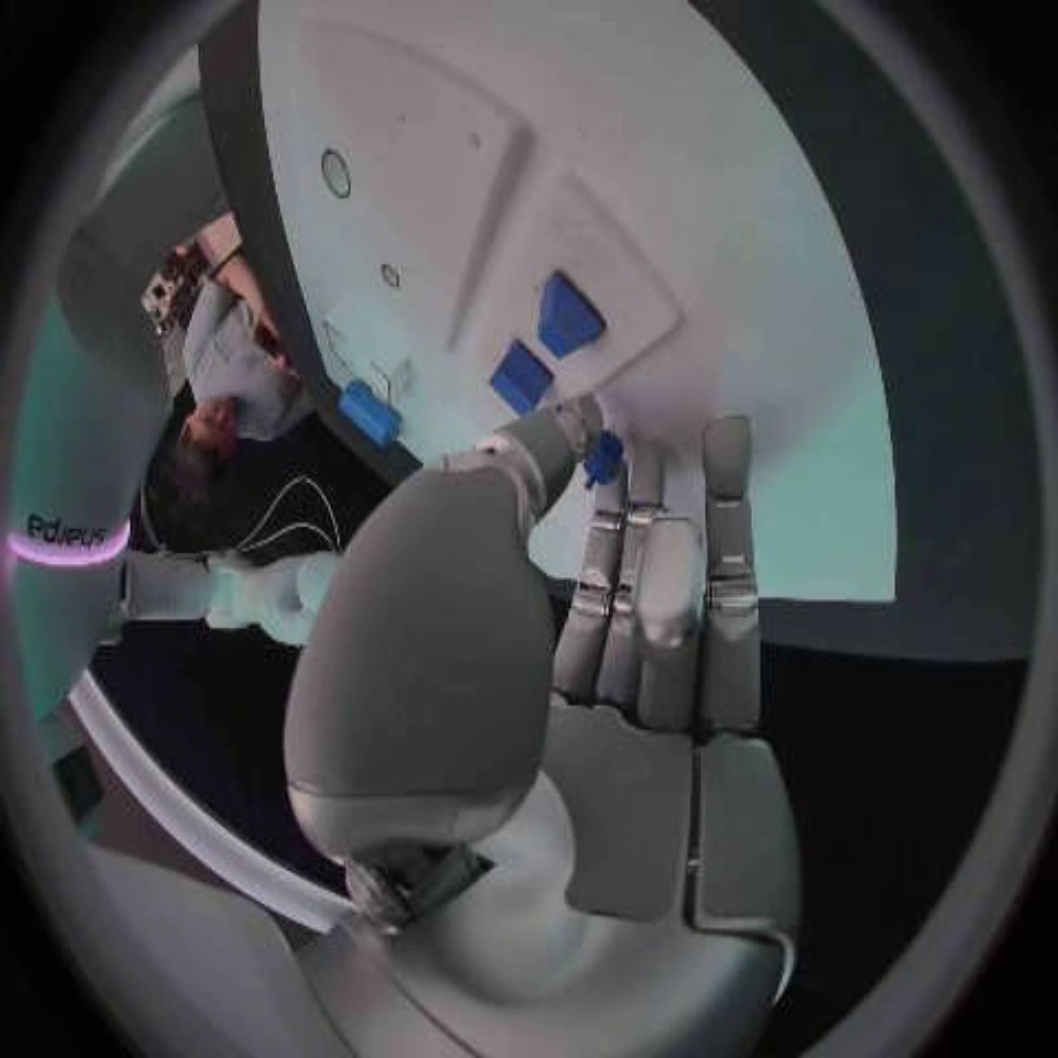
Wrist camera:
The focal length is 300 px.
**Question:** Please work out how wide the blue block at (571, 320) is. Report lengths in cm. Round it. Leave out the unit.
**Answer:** 2

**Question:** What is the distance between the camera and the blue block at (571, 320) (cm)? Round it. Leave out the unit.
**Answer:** 9

